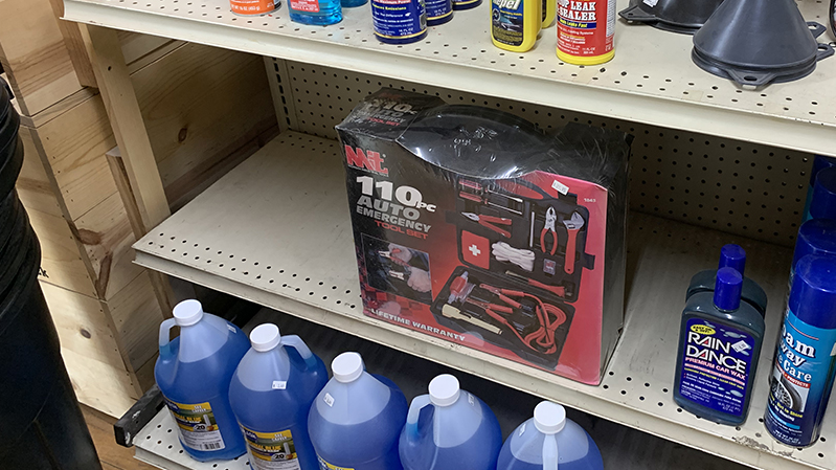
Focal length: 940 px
- Grasp planning: width of the red tool kit case at (490, 229)?
- 0.35 meters
- How far back from the lens is the red tool kit case at (490, 229)?
- 1.27 meters
- Estimate the camera's range to the blue washer fluid jug at (277, 408).
- 1.43 meters
- What is the Euclidean distance between the red tool kit case at (490, 229) and the blue washer fluid jug at (277, 408)?
- 0.46 meters
